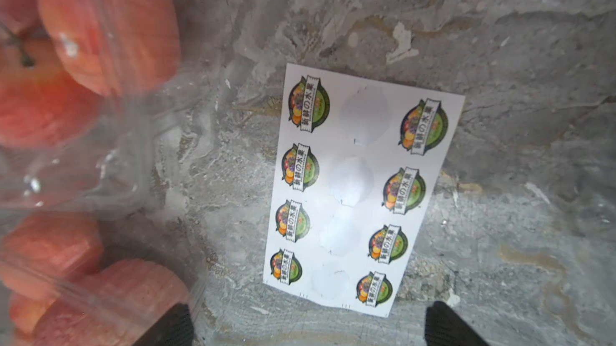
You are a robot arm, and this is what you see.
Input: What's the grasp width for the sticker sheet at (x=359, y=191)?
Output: roughly 75 mm
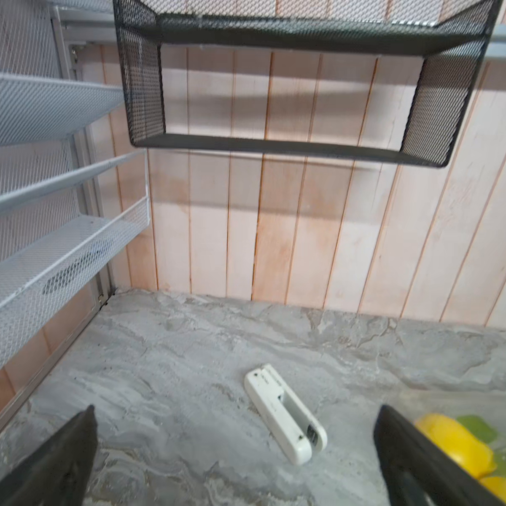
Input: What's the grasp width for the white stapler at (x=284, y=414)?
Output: roughly 44 mm
